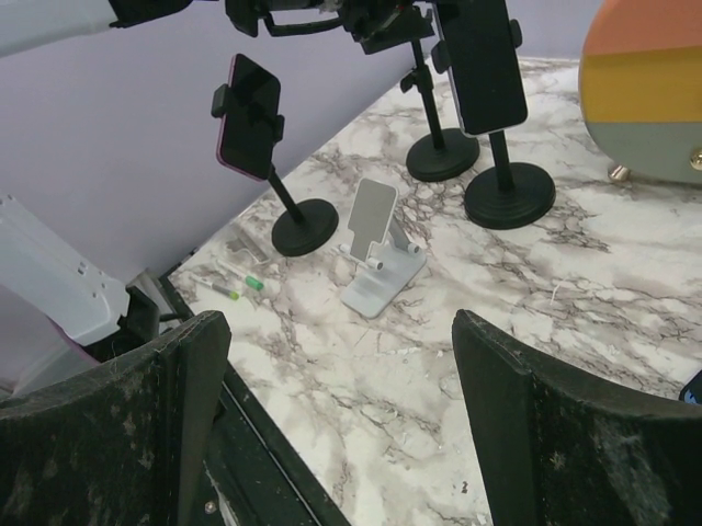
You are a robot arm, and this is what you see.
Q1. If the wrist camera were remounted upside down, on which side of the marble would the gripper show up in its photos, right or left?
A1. right

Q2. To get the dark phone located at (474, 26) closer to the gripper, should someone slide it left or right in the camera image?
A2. left

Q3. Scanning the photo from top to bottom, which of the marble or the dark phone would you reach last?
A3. the marble

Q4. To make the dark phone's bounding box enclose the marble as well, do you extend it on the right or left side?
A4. right

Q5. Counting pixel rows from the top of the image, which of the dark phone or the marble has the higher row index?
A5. the marble

